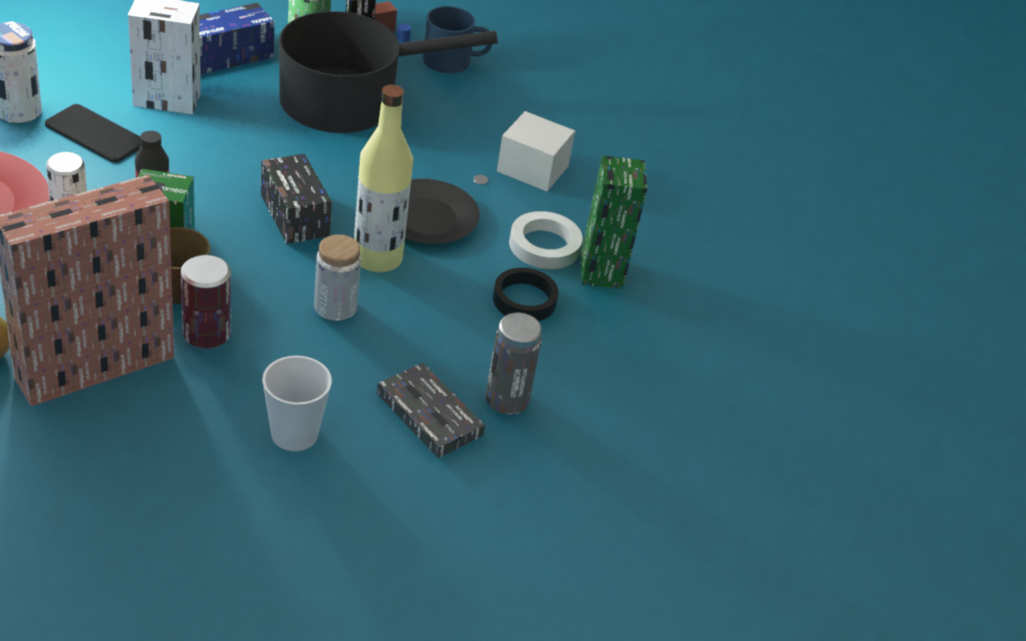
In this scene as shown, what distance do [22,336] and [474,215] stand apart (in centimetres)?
75.6

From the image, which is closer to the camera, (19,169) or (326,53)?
(19,169)

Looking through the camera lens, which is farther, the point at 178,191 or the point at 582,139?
the point at 582,139

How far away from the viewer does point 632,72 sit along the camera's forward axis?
8.925 feet

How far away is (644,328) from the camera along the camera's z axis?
2.198 meters

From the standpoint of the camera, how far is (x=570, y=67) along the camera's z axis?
2.704 meters

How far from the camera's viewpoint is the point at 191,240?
2.113 meters

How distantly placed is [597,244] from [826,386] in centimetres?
39.7

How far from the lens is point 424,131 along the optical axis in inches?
98.27

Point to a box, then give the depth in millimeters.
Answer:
(296, 198), 2207 millimeters

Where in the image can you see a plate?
(439, 211)

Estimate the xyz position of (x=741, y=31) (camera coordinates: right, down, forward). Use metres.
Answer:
(0.450, -0.568, 2.883)

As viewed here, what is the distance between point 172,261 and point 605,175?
0.642m

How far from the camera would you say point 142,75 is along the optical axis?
7.863 feet

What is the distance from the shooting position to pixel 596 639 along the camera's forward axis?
1.770 m

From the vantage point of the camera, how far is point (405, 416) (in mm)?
1979

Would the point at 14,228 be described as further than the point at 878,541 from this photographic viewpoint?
No

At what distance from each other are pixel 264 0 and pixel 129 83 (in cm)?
37.0

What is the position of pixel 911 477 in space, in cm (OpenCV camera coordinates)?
(55.5, 21.9, 204.1)
